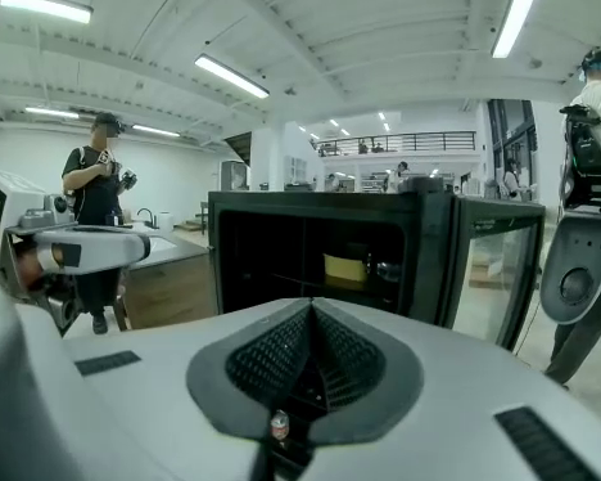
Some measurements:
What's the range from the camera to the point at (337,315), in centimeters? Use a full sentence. The range from the camera to the point at (337,315) is 9.6cm.
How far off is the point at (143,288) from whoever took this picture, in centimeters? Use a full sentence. The distance from the camera to the point at (143,288) is 81.2cm.
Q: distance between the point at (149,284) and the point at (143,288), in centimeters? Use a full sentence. Measured point to point, the point at (149,284) and the point at (143,288) are 3.7cm apart.
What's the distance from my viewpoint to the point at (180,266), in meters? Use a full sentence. The point at (180,266) has a depth from the camera of 0.979m.
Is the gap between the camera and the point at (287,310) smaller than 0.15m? Yes.
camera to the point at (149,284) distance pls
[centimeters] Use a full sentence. In this image, the depth of the point at (149,284) is roughly 83.8cm.
